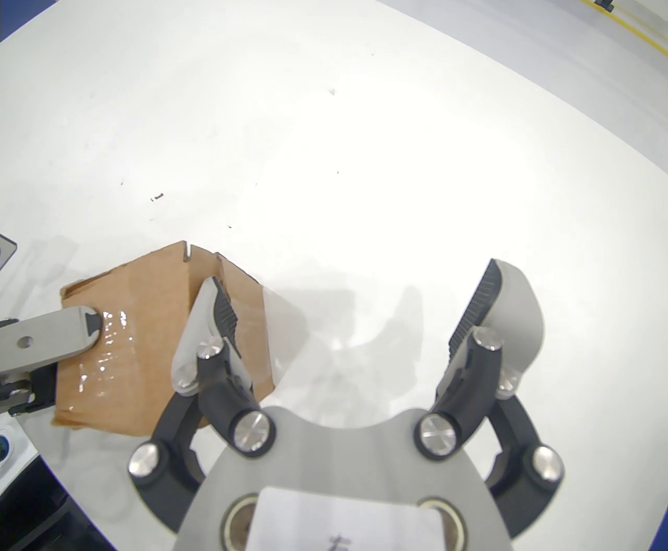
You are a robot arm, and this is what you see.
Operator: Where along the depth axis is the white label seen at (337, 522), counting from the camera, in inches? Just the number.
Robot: 1.7
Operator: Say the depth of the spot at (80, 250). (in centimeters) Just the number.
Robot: 20.4
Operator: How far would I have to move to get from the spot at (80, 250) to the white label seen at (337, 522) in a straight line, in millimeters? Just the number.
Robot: 290
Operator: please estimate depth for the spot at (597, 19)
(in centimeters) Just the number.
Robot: 150.3
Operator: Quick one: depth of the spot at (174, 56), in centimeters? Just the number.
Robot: 28.1
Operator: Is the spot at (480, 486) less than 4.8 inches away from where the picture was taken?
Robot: Yes.
